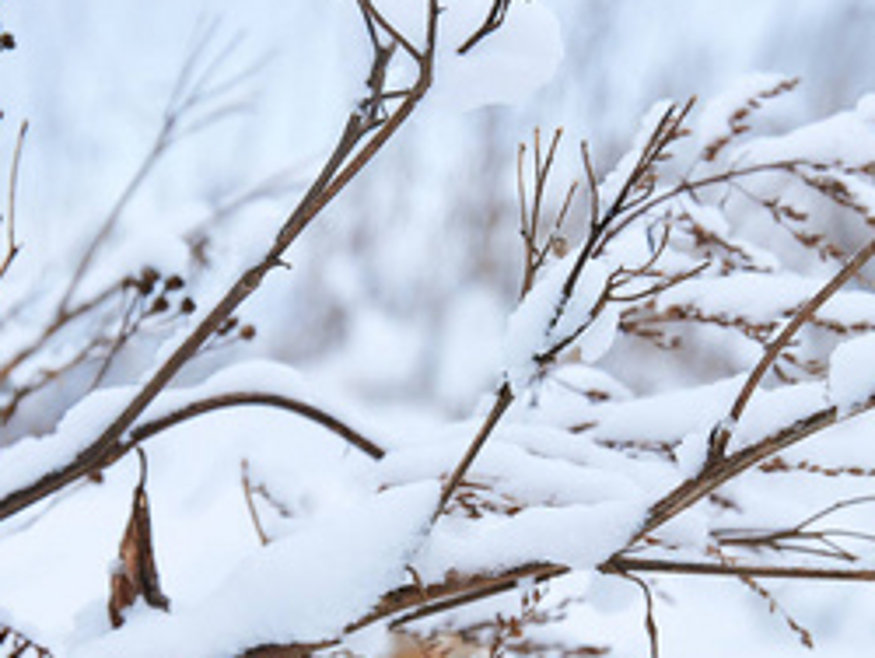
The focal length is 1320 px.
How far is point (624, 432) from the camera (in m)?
0.475
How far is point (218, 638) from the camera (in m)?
0.368
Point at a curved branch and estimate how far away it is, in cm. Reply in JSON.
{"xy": [253, 400], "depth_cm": 45.9}
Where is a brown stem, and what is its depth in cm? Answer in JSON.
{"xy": [211, 323], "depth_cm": 39.7}
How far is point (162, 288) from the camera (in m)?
0.530
